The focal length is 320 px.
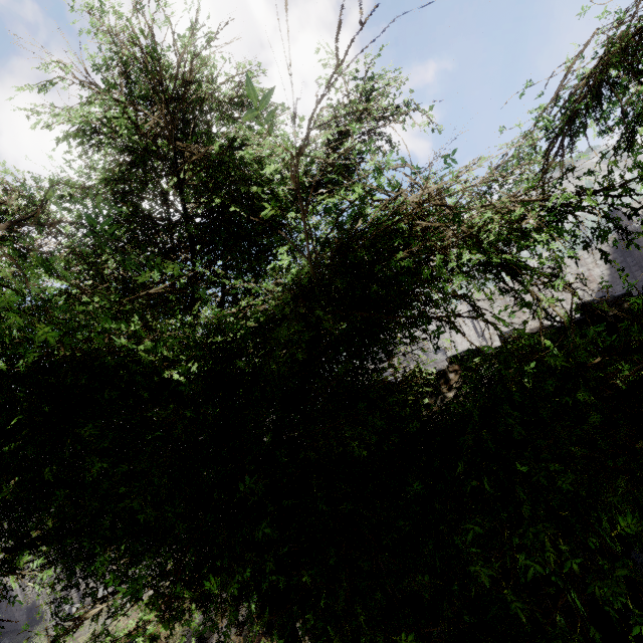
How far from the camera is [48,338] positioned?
47.5 inches

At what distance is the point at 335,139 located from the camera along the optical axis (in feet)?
17.4

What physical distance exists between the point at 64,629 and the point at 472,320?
1601 inches

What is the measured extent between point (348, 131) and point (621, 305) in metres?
6.60

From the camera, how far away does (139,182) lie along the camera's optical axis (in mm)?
4016

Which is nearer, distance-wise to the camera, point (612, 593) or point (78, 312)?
point (612, 593)

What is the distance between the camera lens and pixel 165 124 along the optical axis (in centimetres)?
360

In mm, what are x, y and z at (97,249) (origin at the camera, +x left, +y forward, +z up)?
(3811, 5480, 1225)

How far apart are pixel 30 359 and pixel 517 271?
119 inches

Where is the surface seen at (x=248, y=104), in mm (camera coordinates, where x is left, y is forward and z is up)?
(1466, 6473, 4359)

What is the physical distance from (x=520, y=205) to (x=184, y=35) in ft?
11.3

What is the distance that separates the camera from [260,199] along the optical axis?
14.8ft

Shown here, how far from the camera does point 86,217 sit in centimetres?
134

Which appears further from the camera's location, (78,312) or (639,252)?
(639,252)

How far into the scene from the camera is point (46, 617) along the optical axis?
843 inches

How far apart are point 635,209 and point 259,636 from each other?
15378 mm

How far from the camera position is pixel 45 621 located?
21469 mm

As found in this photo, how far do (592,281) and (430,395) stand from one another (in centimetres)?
2258

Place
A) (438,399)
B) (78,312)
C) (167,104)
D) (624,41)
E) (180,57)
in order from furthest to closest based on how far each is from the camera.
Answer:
(438,399) → (78,312) → (167,104) → (180,57) → (624,41)

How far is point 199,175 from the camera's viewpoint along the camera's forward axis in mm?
4363

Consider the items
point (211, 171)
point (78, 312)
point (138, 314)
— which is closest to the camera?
point (138, 314)

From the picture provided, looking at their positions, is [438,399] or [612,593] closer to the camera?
[612,593]

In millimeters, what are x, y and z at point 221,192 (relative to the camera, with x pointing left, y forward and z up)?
(1363, 4383, 1760)
